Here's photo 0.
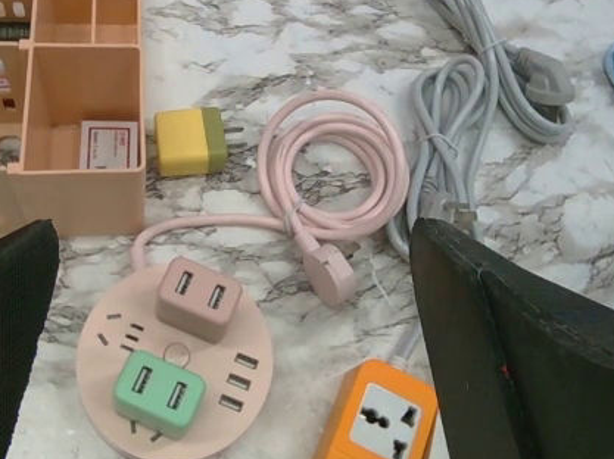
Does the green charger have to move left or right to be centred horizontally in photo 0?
Right

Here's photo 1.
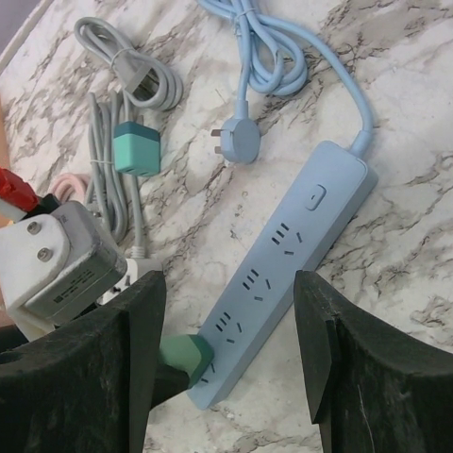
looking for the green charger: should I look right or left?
Left

